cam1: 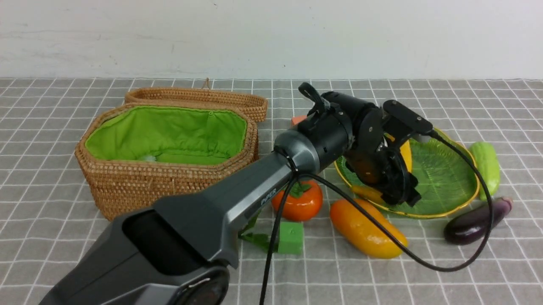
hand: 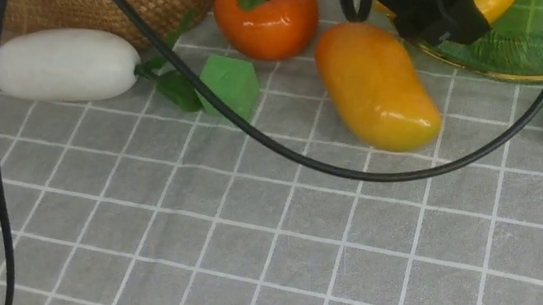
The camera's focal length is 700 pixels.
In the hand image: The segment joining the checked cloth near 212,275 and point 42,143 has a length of 19.9 cm.
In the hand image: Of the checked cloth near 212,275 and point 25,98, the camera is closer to the checked cloth near 212,275.
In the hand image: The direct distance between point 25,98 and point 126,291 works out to 20.1 cm.
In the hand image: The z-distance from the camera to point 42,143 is 59.3 cm.
